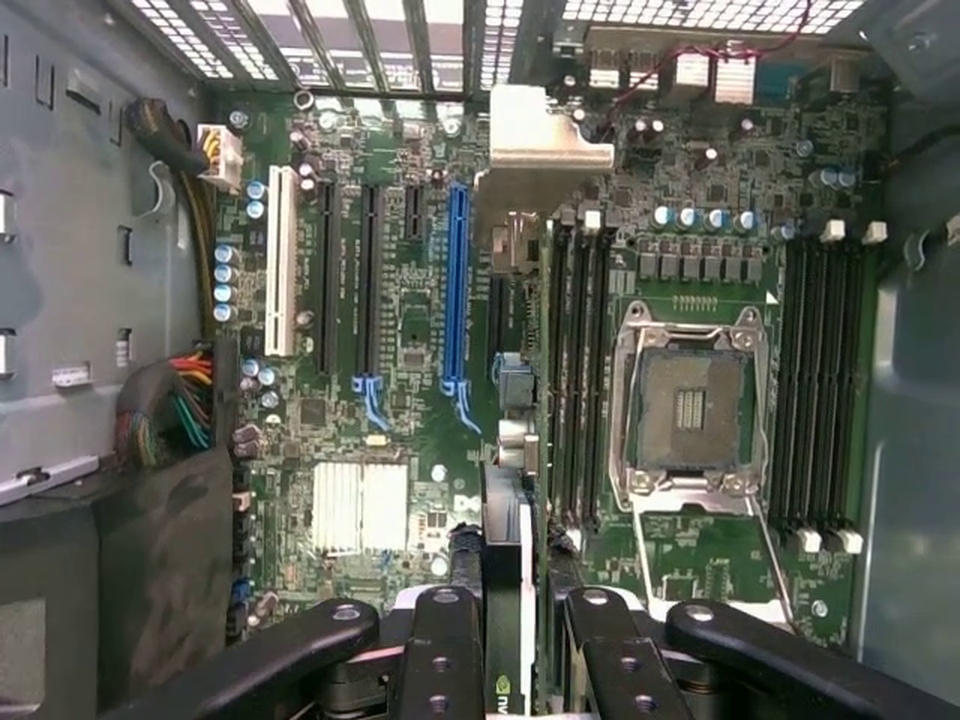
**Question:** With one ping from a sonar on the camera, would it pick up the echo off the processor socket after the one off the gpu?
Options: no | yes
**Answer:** yes

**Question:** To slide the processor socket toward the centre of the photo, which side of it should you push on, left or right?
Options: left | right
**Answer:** right

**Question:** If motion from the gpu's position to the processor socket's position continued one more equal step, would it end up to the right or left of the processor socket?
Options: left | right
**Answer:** right

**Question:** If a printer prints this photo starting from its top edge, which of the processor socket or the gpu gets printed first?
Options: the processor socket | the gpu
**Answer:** the processor socket

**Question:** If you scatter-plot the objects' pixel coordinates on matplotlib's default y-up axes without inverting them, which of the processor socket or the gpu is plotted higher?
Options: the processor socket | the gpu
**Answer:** the gpu

